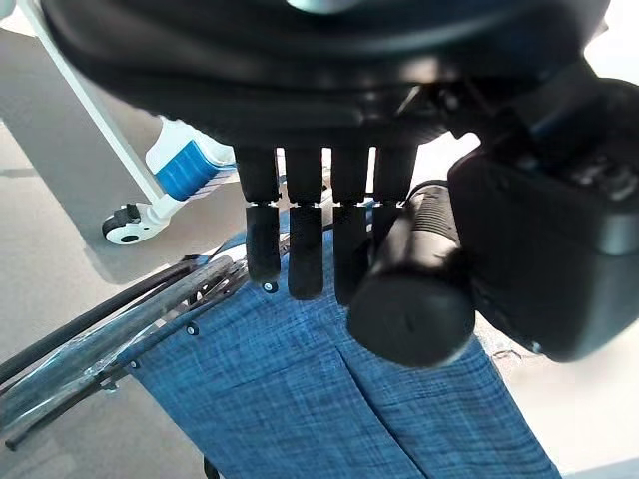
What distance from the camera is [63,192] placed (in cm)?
72.8

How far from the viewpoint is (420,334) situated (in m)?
0.074

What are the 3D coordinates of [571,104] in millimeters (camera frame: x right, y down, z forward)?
(42, -26, 53)

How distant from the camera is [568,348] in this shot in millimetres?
61

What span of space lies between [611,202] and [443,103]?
37 millimetres

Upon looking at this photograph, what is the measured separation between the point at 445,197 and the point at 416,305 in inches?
1.98

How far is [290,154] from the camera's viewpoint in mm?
107

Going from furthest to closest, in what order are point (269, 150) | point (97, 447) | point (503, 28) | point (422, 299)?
point (97, 447)
point (269, 150)
point (422, 299)
point (503, 28)

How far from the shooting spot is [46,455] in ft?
1.652

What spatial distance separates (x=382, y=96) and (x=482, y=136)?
2.3 cm

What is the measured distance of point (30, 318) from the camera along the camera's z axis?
580 millimetres

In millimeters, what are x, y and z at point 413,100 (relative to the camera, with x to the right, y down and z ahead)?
(18, -34, 69)

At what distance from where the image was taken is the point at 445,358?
7.5 cm

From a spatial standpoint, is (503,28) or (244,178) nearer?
(503,28)

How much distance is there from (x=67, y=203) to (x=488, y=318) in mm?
947

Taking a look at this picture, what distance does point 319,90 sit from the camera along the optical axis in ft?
0.205

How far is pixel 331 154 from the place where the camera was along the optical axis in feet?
0.371

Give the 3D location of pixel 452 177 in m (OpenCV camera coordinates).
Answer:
(0.027, -0.017, 0.070)

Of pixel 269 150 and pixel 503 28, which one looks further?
pixel 269 150

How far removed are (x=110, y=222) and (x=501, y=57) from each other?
799 millimetres

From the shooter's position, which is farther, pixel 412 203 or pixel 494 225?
pixel 412 203

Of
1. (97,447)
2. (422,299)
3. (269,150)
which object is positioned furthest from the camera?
(97,447)

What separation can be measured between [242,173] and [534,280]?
0.098 metres
